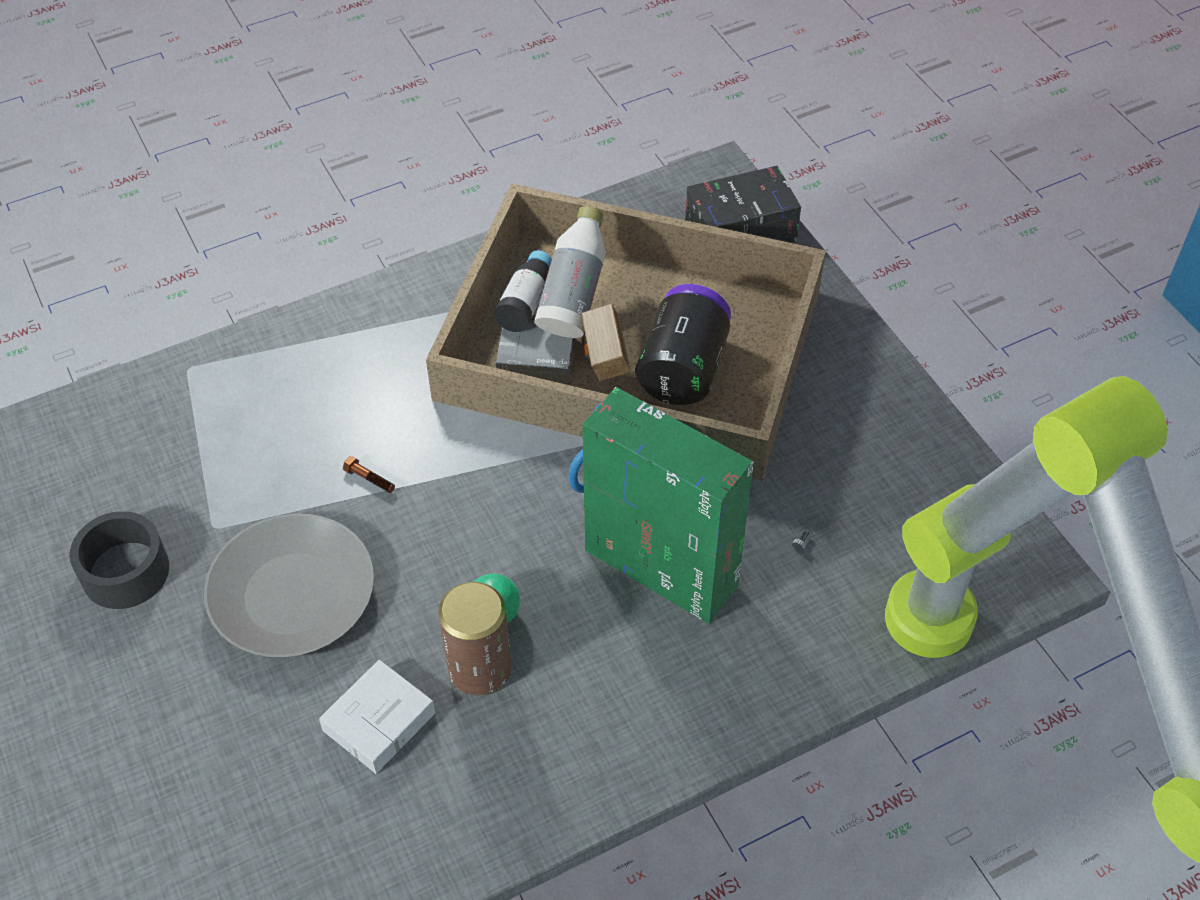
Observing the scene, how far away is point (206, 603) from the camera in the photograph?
1.655 meters

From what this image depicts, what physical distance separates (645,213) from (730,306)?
155mm

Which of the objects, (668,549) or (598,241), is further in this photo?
(598,241)

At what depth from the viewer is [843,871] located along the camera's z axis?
2.201 metres

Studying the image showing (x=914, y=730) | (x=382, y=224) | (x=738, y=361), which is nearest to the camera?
(x=738, y=361)

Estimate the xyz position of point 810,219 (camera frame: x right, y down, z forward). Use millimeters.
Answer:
(398, -436, 2970)

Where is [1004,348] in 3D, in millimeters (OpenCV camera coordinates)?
(715, -180, 2776)

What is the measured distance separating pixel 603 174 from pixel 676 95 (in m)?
0.273

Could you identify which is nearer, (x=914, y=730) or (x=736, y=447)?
(x=736, y=447)

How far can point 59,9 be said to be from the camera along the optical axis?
3.358m

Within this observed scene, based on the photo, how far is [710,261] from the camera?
1946 mm

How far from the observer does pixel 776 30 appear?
10.842 feet

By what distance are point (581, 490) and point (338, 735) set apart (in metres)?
0.377

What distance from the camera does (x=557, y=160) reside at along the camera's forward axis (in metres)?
3.070

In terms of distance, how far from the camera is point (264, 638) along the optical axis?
1647 millimetres

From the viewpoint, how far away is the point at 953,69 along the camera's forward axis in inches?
127.05

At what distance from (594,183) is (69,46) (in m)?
1.175
